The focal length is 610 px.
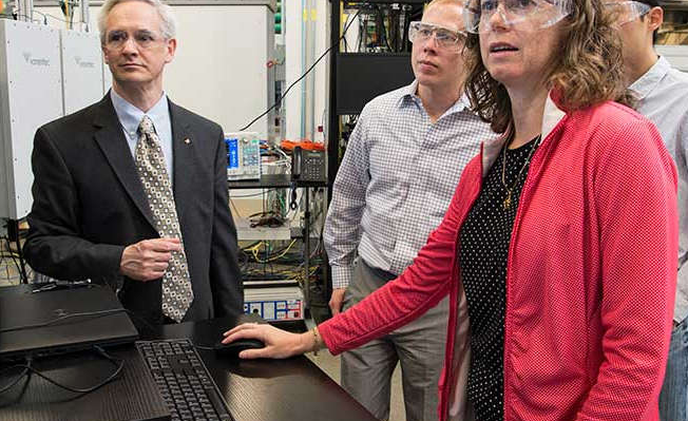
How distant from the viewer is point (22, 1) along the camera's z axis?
3282 mm

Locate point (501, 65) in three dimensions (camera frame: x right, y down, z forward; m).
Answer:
(0.26, -0.24, 1.02)

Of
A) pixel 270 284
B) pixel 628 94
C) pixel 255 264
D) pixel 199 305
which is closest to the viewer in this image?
pixel 628 94

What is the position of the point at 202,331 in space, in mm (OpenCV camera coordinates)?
(-295, 251, 1270)

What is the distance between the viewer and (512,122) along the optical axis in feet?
3.86

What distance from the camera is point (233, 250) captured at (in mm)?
1817

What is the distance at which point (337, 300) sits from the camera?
6.73 feet

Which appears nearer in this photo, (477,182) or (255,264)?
(477,182)

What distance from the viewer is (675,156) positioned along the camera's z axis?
1585 millimetres

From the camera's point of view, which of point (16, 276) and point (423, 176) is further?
point (16, 276)

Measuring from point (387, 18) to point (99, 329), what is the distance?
10.8ft

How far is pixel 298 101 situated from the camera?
15.8 feet

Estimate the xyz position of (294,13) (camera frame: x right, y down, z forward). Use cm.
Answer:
(-38, -153, 469)

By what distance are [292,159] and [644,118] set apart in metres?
2.90

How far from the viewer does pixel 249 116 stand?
7.19 m

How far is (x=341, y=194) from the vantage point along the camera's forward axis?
2111 mm

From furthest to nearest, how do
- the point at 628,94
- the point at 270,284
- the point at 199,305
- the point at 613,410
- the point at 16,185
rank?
the point at 270,284, the point at 16,185, the point at 199,305, the point at 628,94, the point at 613,410

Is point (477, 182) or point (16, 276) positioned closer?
point (477, 182)

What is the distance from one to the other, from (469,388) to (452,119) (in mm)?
883

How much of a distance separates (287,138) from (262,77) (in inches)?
94.2

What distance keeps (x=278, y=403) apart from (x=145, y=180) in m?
0.87

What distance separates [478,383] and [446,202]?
72cm

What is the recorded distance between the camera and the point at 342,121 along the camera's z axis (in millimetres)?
3737
